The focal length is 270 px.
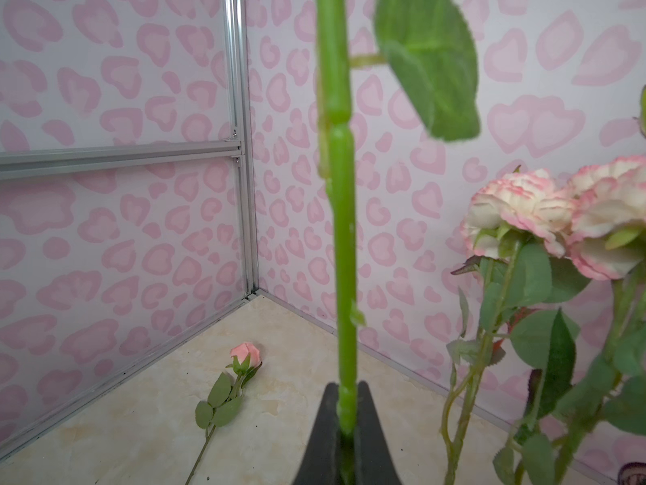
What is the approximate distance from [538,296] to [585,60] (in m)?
0.374

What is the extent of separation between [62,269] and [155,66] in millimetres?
382

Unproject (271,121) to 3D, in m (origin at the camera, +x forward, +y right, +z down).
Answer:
(0.652, -0.118, -0.267)

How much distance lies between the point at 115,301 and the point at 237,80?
0.518 metres

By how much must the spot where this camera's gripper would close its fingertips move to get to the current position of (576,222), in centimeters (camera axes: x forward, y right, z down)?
(4.0, 13.0, -6.1)

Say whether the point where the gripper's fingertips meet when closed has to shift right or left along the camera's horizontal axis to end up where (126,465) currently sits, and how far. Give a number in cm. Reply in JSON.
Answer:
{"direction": "left", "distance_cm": 30.5}

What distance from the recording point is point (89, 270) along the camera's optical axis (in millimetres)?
546

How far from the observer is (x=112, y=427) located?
488 mm

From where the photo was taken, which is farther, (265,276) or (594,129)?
(265,276)

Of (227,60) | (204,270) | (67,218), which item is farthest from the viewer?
(204,270)

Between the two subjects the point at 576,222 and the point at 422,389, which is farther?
the point at 422,389

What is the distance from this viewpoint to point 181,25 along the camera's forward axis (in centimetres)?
54.7

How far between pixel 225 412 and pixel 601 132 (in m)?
0.710

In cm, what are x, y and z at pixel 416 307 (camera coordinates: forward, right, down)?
(56.9, 20.4, 13.2)

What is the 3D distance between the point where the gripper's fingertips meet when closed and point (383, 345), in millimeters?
603

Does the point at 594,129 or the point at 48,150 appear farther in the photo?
the point at 48,150

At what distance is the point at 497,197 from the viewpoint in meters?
0.167

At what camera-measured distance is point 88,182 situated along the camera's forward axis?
509 millimetres

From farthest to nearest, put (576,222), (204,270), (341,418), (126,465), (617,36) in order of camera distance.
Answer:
1. (204,270)
2. (126,465)
3. (617,36)
4. (576,222)
5. (341,418)

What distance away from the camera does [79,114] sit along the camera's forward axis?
0.474m

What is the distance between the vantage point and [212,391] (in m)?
0.542

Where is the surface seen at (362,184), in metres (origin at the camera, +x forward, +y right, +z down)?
(0.564, 0.085, -0.114)

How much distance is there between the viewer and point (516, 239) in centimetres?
17.6

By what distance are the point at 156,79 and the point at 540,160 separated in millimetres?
681

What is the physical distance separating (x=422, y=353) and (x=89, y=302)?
68.4 cm

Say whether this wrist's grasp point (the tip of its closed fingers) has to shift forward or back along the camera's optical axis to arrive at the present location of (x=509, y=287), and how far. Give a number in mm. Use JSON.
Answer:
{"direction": "forward", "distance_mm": 78}

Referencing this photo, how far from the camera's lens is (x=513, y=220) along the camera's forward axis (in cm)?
15.6
